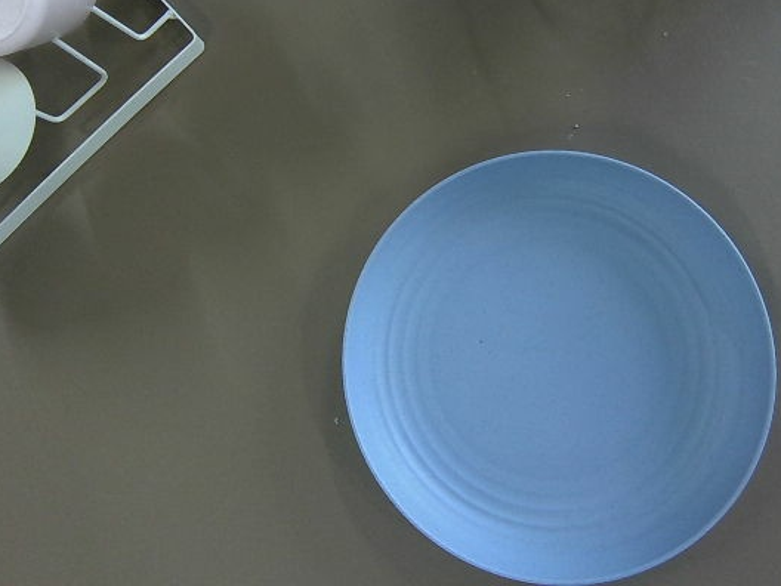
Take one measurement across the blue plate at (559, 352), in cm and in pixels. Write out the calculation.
Physical span ~ 22.6 cm
Opposite edges: (343, 367), (774, 367)
Apparent span = 774 - 343 = 431 px
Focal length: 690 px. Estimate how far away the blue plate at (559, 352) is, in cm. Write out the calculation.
Distance = focal length * physical span / apparent span = 690 * 22.6 / 431 = 36.2 cm
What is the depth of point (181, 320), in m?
0.413
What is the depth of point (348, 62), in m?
0.428
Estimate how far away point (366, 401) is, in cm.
37.7
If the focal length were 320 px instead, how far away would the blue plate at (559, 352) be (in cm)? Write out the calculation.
Distance = focal length * physical span / apparent span = 320 * 22.6 / 431 = 16.8 cm
